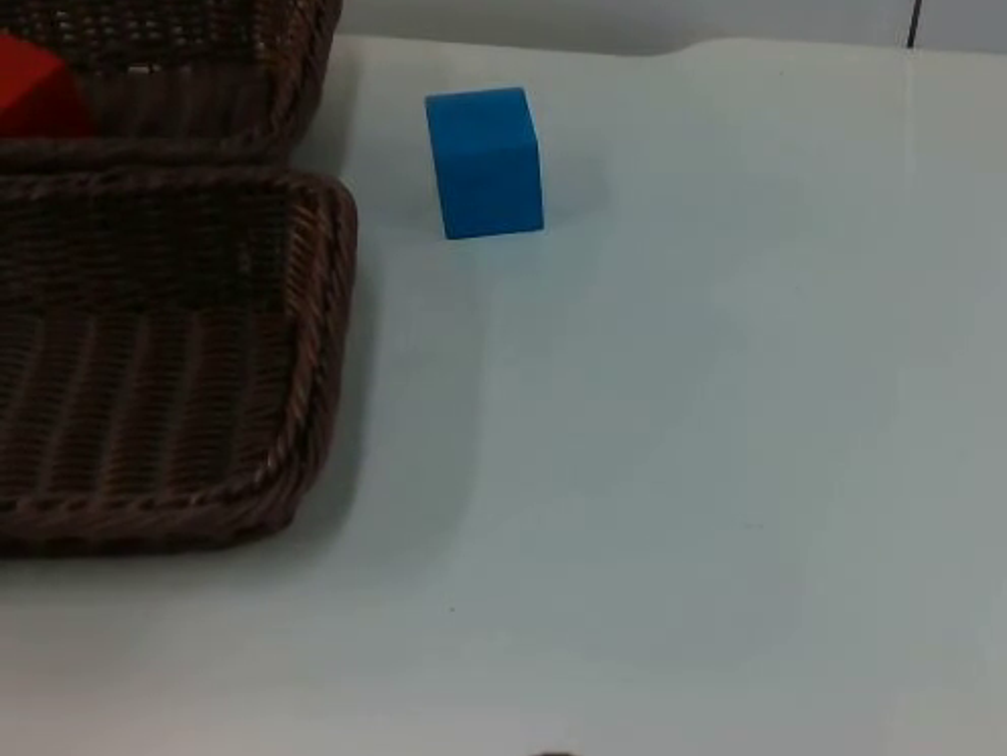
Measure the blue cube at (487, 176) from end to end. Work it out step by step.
True size: about 6.7 cm
Opposite edges: (478, 93), (494, 234)
Apparent size = sqrt((494 - 478)^2 + (234 - 93)^2) = 142 px
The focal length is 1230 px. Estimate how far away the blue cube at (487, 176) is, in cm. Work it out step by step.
Depth = focal length * true size / apparent size = 1230 * 6.7 / 142 = 58.0 cm
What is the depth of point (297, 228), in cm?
53.5
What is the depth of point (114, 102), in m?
0.657
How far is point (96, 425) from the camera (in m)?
0.509
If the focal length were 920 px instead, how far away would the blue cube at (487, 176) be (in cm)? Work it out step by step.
Depth = focal length * true size / apparent size = 920 * 6.7 / 142 = 43.4 cm
